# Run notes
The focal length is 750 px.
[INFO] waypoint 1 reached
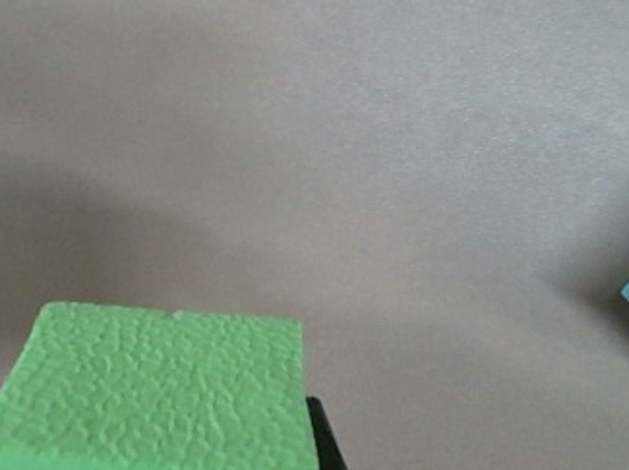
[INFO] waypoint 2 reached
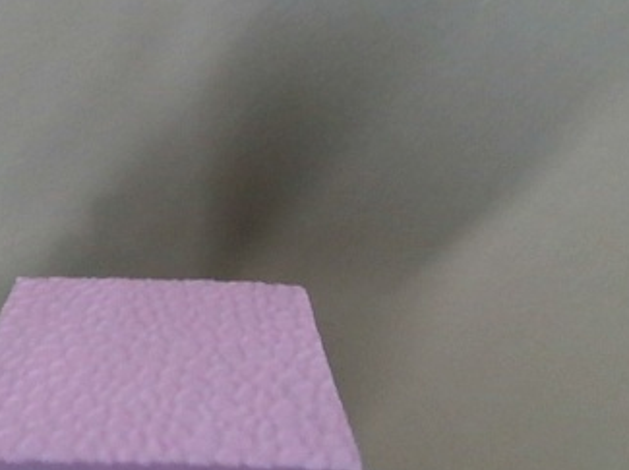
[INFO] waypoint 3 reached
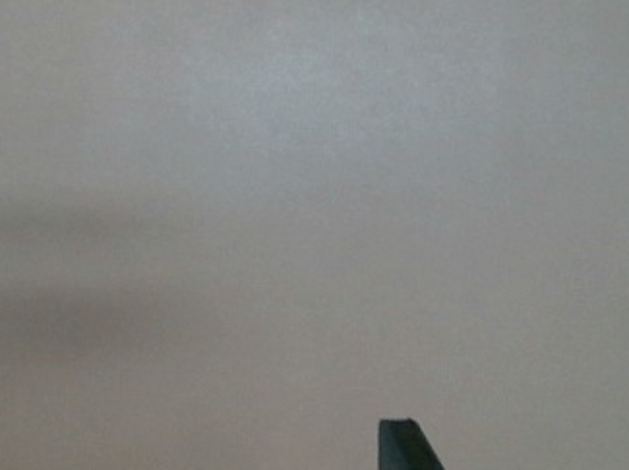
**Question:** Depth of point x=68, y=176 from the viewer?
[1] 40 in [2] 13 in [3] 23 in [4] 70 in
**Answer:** 3

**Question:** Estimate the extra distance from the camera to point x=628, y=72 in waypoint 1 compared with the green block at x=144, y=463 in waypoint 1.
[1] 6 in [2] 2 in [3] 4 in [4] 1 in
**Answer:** 1

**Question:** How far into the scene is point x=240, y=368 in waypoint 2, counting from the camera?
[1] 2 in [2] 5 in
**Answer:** 2

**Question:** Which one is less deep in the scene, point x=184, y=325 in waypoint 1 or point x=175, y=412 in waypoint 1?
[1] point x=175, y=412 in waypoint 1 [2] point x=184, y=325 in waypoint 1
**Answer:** 1

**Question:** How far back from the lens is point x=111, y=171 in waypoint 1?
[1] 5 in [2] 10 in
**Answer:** 2

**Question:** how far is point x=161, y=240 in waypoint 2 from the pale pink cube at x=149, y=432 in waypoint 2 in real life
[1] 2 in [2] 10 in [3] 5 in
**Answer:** 3

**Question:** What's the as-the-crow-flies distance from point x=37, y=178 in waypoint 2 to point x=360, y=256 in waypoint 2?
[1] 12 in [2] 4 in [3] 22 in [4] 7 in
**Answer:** 2

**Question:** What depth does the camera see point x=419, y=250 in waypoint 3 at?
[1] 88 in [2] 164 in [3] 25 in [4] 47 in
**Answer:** 3

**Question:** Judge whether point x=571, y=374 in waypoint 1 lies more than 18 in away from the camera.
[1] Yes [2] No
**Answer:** 2

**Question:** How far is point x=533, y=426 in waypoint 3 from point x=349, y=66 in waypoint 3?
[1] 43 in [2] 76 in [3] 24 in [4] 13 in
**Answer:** 4

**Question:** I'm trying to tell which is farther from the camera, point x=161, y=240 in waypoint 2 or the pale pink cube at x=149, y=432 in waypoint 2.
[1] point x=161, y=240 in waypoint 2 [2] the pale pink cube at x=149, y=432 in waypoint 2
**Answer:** 1

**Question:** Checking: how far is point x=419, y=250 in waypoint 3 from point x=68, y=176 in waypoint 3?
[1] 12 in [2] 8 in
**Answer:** 1

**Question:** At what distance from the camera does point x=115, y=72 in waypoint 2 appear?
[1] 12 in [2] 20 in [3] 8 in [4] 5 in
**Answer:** 3

